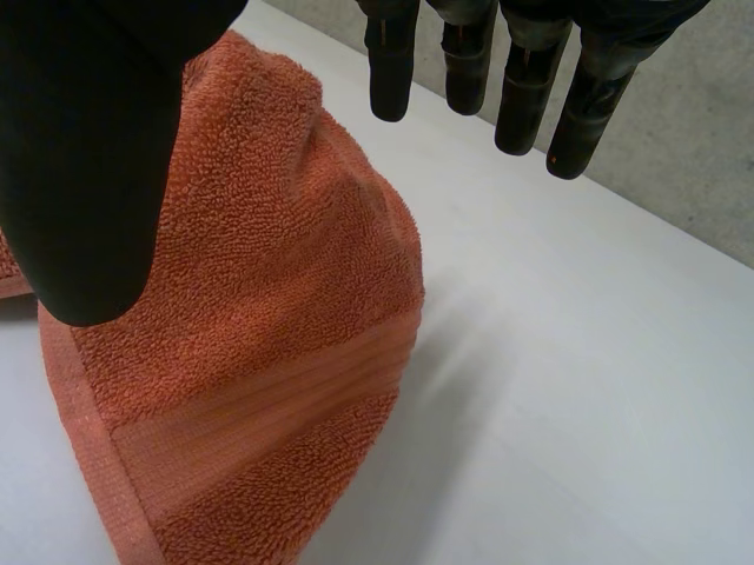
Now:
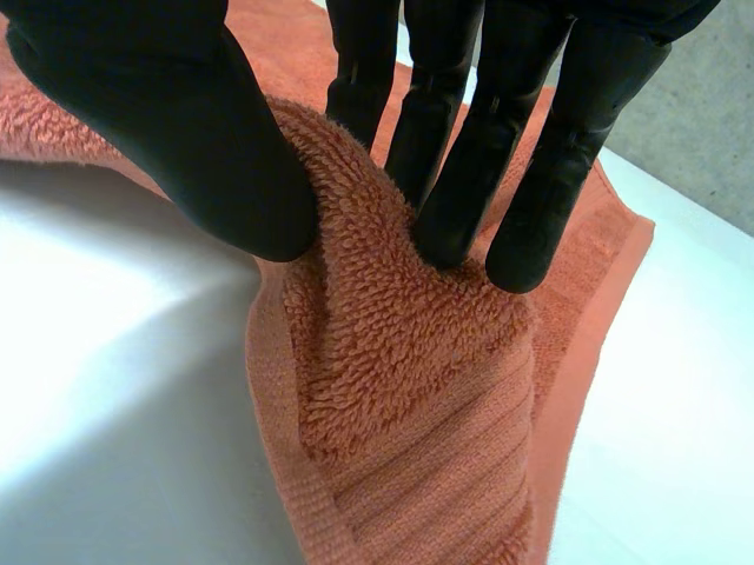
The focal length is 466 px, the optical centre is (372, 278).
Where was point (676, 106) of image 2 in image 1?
[652, 144]
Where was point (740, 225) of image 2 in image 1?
[717, 246]
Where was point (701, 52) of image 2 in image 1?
[668, 98]
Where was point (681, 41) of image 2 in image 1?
[650, 90]
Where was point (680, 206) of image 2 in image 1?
[659, 231]
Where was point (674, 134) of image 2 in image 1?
[652, 168]
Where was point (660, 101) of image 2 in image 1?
[637, 140]
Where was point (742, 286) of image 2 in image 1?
[707, 301]
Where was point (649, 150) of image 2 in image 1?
[632, 182]
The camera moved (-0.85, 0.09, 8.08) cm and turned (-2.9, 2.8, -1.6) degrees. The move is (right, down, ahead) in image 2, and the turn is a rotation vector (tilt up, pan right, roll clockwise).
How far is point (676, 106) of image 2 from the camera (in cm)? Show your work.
In image 1: (652, 144)
Lens distortion: small
Without the rotation = (652, 144) rotated by (2.9, -2.8, 1.6) degrees = (630, 130)
Parallax in x = 630 - 676 = -46 px
Pixels from centre = 630 - 372 = 258 px
Depth = (focal length * move right - pixels from centre * move ahead) / parallax = (466 * (-0.85) - 258 * 8.08) / (-46) = (-396.1 - 2084.64) / (-46) = -2480.74 / (-46) = 53.9 cm
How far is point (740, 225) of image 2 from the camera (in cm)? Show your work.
In image 1: (717, 246)
Lens distortion: small
Without the rotation = (717, 246) rotated by (2.9, -2.8, 1.6) degrees = (685, 233)
Parallax in x = 685 - 740 = -55 px
Pixels from centre = 685 - 372 = 313 px
Depth = (focal length * move right - pixels from centre * move ahead) / parallax = (466 * (-0.85) - 313 * 8.08) / (-55) = (-396.1 - 2529.04) / (-55) = -2925.14 / (-55) = 53.2 cm
